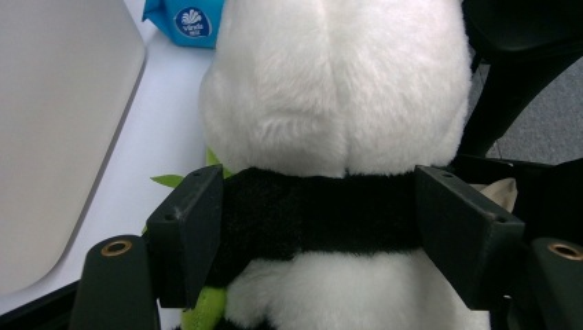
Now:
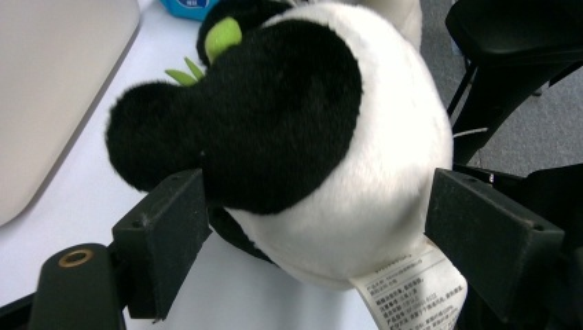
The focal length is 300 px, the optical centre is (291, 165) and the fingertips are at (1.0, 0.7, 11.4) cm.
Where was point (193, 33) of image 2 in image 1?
[199, 61]
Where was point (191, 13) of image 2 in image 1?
[196, 41]
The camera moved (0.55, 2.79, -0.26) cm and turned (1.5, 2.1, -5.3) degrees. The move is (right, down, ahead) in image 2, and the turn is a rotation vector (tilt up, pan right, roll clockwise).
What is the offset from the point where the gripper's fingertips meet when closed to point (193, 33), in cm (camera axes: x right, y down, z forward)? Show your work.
Match in image 1: (199, 61)
Lens distortion: small
Without the rotation = (199, 61) rotated by (-1.5, -2.1, 5.3) degrees = (197, 60)
Disparity in y = 60 - 33 = 27 px
Pixels from centre = 60 - 165 = -105 px
Depth = (focal length · move down - pixels from centre · move ahead) / disparity = (300 · 2.79 - (-105) · (-0.26)) / 27 = (837 - 27.3) / 27 = 809.7 / 27 = 30.0 cm
Right of the camera = (x - centre x) · depth / focal length = (193 - 291) · 30.0 / 300 = -9.8 cm
Down from the camera = (y - centre y) · depth / focal length = (33 - 165) · 30.0 / 300 = -13.2 cm
Offset = (right, down, depth) - fingertips = (-9.8, -13.2, 30.0) - (1.0, 0.7, 11.4) = (-10.8, -13.9, 18.6) cm
Between the fingers? no
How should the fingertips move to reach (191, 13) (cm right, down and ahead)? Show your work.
Match in image 1: (196, 41)
Lens distortion: small
Without the rotation = (196, 41) rotated by (-1.5, -2.1, 5.3) degrees = (196, 40)
Disparity in y = 40 - 13 = 27 px
Pixels from centre = 40 - 165 = -125 px
Depth = (focal length · move down - pixels from centre · move ahead) / disparity = (300 · 2.79 - (-125) · (-0.26)) / 27 = (837 - 32.5) / 27 = 804.5 / 27 = 29.8 cm
Right of the camera ≈ -10.0 cm
Down from the camera ≈ -15.3 cm
Offset = (right, down, depth) - fingertips = (-10.0, -15.3, 29.8) - (1.0, 0.7, 11.4) = (-11.0, -16.0, 18.4) cm
Between the fingers? no
